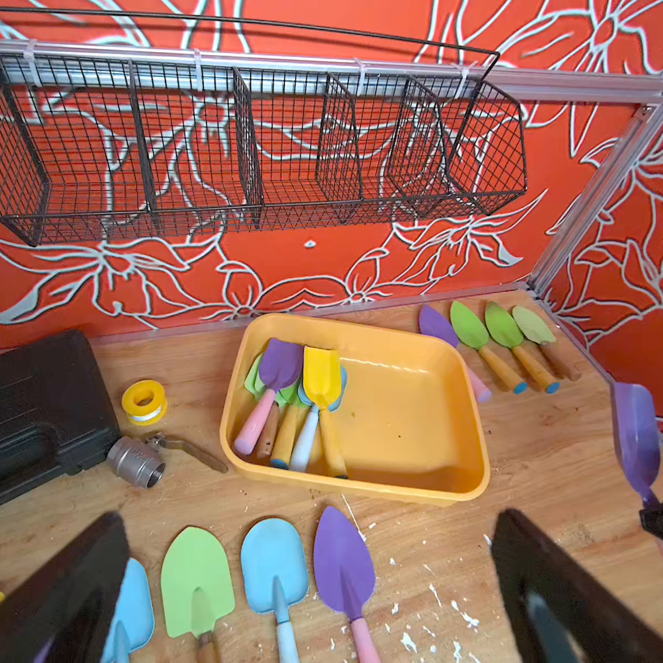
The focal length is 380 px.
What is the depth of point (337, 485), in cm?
45.3
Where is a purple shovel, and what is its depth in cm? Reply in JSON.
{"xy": [284, 358], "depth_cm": 61.8}
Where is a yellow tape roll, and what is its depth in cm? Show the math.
Position in the image: (146, 395)
Endpoints: (139, 381), (150, 425)
Apparent size = √((150 - 139)² + (425 - 381)²) = 45 px
True size ≈ 6.4 cm
Distance = focal length · true size / apparent size = 380 · 6.4 / 45 = 54.0 cm
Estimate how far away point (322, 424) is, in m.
0.568
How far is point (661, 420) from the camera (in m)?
0.705
